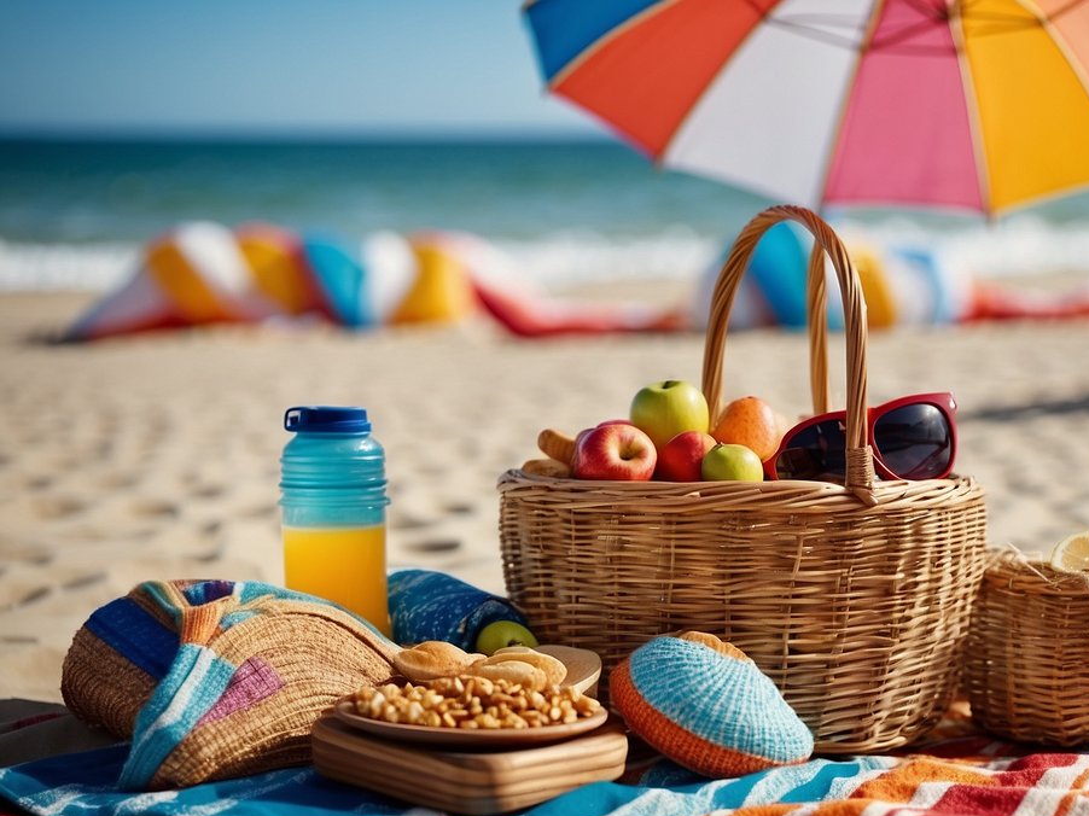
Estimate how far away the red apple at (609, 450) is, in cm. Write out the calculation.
Edge pixels: (573, 451), (657, 451)
Actual size ≈ 15.9 cm
Apparent size = 657 - 573 = 84 px
Focal length ≈ 1330 px
Distance = focal length × actual size / apparent size = 1330 × 15.9 / 84 = 251.8 cm
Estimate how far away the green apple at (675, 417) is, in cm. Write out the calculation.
Edge pixels: (631, 422), (705, 399)
Actual size ≈ 15.8 cm
Apparent size = √((705 - 631)² + (422 - 399)²) = 77 px
Distance = focal length × actual size / apparent size = 1330 × 15.8 / 77 = 272.9 cm
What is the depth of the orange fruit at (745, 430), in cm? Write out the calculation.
Edge pixels: (721, 412), (781, 440)
Actual size ≈ 13.4 cm
Apparent size = √((781 - 721)² + (440 - 412)²) = 66 px
Distance = focal length × actual size / apparent size = 1330 × 13.4 / 66 = 270.0 cm
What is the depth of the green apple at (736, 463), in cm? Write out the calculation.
Edge pixels: (701, 463), (762, 464)
Actual size ≈ 11.4 cm
Apparent size = √((762 - 701)² + (464 - 463)²) = 61 px
Distance = focal length × actual size / apparent size = 1330 × 11.4 / 61 = 248.6 cm
